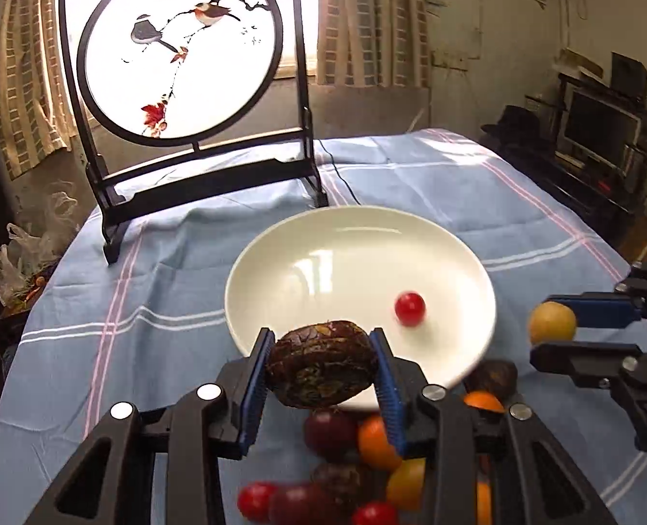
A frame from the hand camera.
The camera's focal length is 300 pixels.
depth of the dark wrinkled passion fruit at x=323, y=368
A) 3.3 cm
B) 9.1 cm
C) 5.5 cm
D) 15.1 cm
B
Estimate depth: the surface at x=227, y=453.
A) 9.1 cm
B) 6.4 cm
B
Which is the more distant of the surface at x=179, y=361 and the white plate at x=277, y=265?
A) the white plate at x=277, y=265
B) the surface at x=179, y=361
A
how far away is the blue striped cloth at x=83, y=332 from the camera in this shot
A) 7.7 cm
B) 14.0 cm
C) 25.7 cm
C
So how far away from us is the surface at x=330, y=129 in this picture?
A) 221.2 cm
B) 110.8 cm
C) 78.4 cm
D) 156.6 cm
B
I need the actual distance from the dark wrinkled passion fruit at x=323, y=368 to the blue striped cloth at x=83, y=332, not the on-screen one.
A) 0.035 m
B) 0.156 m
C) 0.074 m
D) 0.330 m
D
